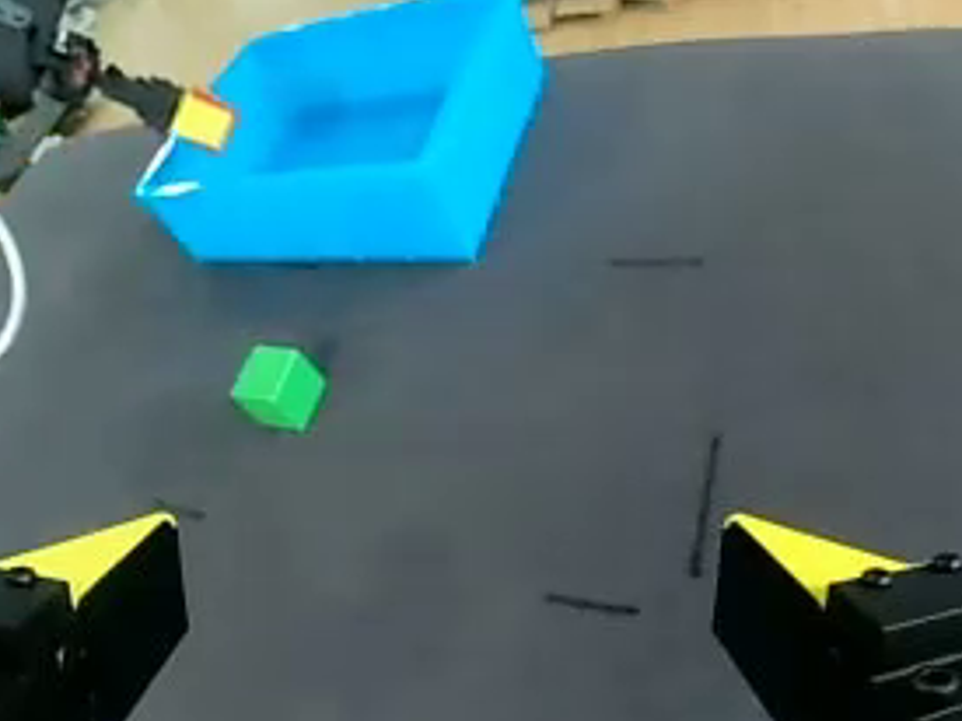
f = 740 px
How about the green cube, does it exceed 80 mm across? Nope.
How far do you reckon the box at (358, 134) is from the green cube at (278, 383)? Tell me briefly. roughly 225 mm
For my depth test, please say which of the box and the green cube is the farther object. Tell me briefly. The box lies farther out.
